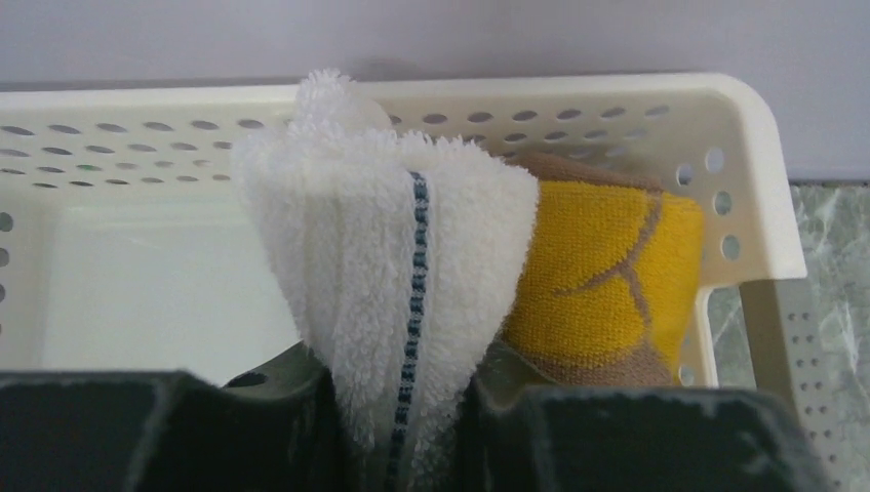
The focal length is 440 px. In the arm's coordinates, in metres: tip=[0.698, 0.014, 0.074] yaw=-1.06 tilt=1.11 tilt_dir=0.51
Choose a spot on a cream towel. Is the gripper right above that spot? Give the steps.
Cream towel: at (380, 256)
Spot straight below the gripper: (415, 300)
Offset right in the image ≈ -0.004 m
Offset up in the image ≈ 0.000 m
Image right, in the arm's axes = (cos(yaw), sin(yaw)) = (cos(-1.06), sin(-1.06)) = (0.489, -0.872)
Image up, in the arm's axes = (-sin(yaw), cos(yaw)) = (0.872, 0.489)
Move = offset right × image right + offset up × image up = -0.004 × (0.489, -0.872) + 0.000 × (0.872, 0.489) = (-0.002, 0.003) m
Target = tip + move = (0.698, 0.014) + (-0.002, 0.003) = (0.696, 0.017) m
Distance to move = √((-0.002)² + 0.003²) = 0.004 m
Lined up (within 0.02 m)? 0.004 < 0.02, so yes
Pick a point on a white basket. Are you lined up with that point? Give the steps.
White basket: at (617, 103)
Spot straight below the gripper: (415, 300)
Offset right in the image ≈ 0.061 m
Offset up in the image ≈ 0.058 m
Image right, in the arm's axes = (cos(yaw), sin(yaw)) = (cos(-1.06), sin(-1.06)) = (0.489, -0.872)
Image up, in the arm's axes = (-sin(yaw), cos(yaw)) = (0.872, 0.489)
Move = offset right × image right + offset up × image up = 0.061 × (0.489, -0.872) + 0.058 × (0.872, 0.489) = (0.080, -0.025) m
Target = tip + move = (0.698, 0.014) + (0.080, -0.025) = (0.778, -0.011) m
Distance to move = √(0.080² + (-0.025)²) = 0.084 m
Lined up (within 0.02 m)? 0.084 ≥ 0.02, so no
